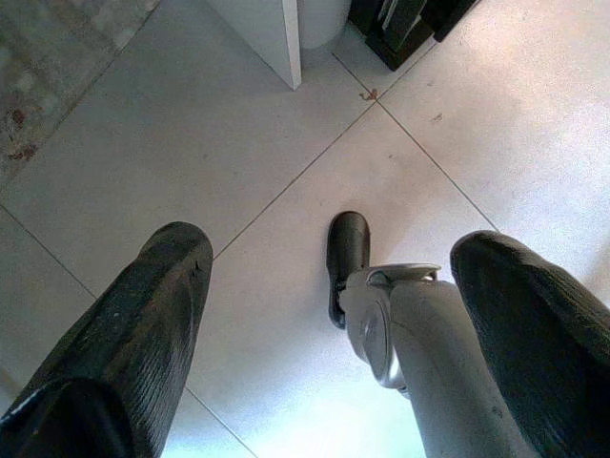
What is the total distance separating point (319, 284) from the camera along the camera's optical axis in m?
0.65

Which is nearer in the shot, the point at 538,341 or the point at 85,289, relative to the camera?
the point at 538,341

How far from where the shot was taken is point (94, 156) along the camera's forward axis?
653 mm

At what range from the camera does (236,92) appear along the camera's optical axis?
640 mm

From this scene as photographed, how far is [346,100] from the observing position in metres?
0.64

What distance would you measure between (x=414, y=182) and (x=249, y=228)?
11.33 inches

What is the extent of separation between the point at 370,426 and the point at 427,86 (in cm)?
59.2

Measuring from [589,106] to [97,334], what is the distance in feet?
2.64

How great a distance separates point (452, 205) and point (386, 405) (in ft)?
1.19

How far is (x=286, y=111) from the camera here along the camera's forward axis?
641 mm

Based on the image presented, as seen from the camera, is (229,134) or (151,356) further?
(229,134)

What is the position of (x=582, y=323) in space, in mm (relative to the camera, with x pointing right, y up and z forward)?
(45, -16, 62)

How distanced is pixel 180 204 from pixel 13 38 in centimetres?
39.9

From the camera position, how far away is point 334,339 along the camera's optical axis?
658 mm

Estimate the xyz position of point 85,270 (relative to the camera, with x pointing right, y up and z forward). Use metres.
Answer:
(-0.386, -0.073, 0.660)

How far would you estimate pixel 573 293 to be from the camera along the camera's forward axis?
68mm

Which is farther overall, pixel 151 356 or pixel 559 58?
pixel 559 58

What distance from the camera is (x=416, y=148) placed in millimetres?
642

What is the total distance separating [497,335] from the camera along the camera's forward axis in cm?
8.4

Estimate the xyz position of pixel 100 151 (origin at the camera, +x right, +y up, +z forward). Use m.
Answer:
(-0.356, 0.131, 0.653)

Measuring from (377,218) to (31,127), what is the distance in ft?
2.01
